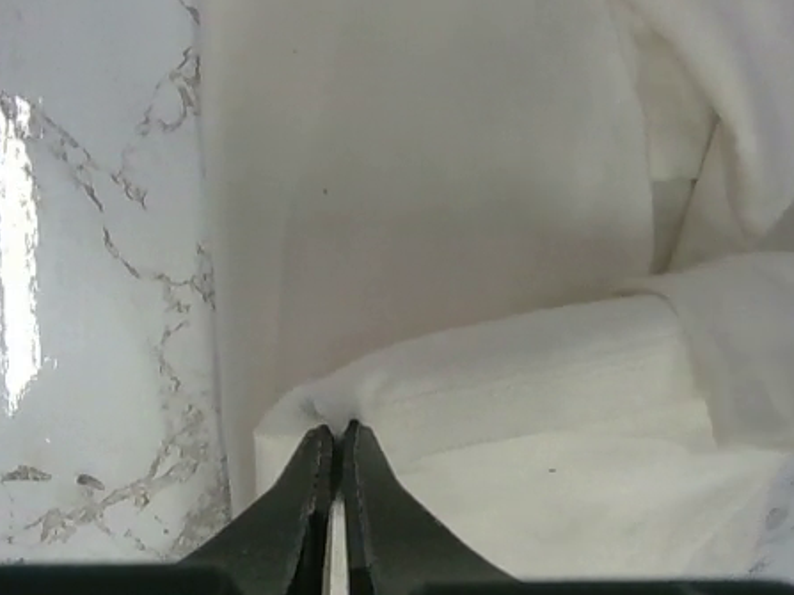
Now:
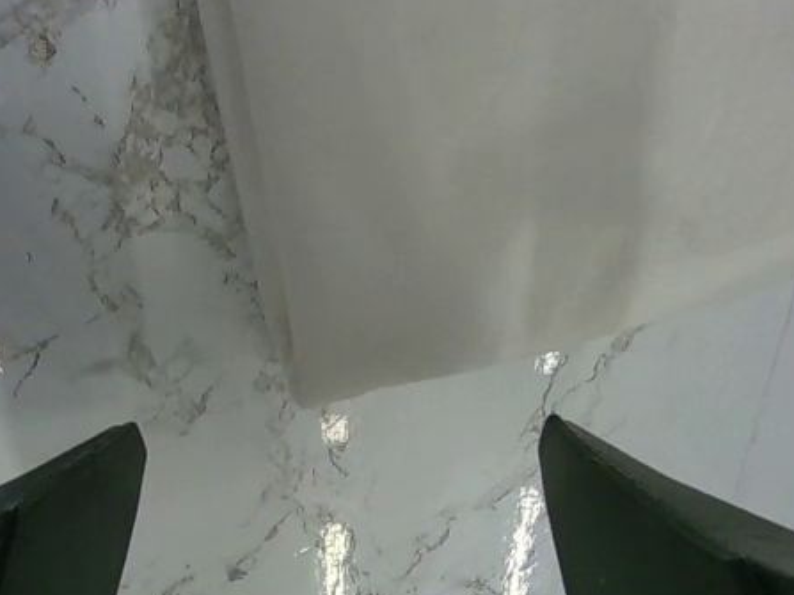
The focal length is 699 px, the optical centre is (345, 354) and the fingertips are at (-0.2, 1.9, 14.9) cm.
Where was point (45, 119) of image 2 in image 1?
[137, 530]
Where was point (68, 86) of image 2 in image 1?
[153, 516]
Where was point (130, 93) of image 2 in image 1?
[185, 519]
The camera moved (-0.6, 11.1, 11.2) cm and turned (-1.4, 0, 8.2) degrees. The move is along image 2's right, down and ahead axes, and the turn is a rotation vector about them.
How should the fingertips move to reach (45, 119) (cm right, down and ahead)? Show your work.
Match in image 1: (137, 530)
Lens distortion: small
Without the rotation = (137, 530) rotated by (1.4, 0, -8.2) degrees = (164, 540)
Parallax in y = 540 - 119 = 421 px
Pixels from centre = 540 - 354 = 186 px
Depth = (focal length * move down - pixels from centre * move ahead) / parallax = (699 * 11.1 - 186 * 11.2) / 421 = (7758.9 - 2083.2) / 421 = 5675.7 / 421 = 13.5 cm
Right of the camera = (x - centre x) * depth / focal length = (45 - 345) * 13.5 / 699 = -5.8 cm
Down from the camera = (y - centre y) * depth / focal length = (119 - 354) * 13.5 / 699 = -4.5 cm
From the fingertips = (right, down, depth) - fingertips = (-5.8, -4.5, 13.5) - (-0.2, 1.9, 14.9) = (-5.6, -6.4, -1.4) cm
Is that point where the fingertips would close? no
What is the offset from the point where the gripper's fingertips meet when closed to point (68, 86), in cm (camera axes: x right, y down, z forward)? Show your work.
Match in image 1: (153, 516)
Lens distortion: small
Without the rotation = (153, 516) rotated by (1.4, 0, -8.2) degrees = (178, 524)
Parallax in y = 524 - 86 = 438 px
Pixels from centre = 524 - 354 = 170 px
Depth = (focal length * move down - pixels from centre * move ahead) / parallax = (699 * 11.1 - 170 * 11.2) / 438 = (7758.9 - 1904) / 438 = 5854.9 / 438 = 13.4 cm
Right of the camera = (x - centre x) * depth / focal length = (68 - 345) * 13.4 / 699 = -5.3 cm
Down from the camera = (y - centre y) * depth / focal length = (86 - 354) * 13.4 / 699 = -5.1 cm
From the fingertips = (right, down, depth) - fingertips = (-5.3, -5.1, 13.4) - (-0.2, 1.9, 14.9) = (-5.1, -7.0, -1.5) cm
Is that point where the fingertips would close? no
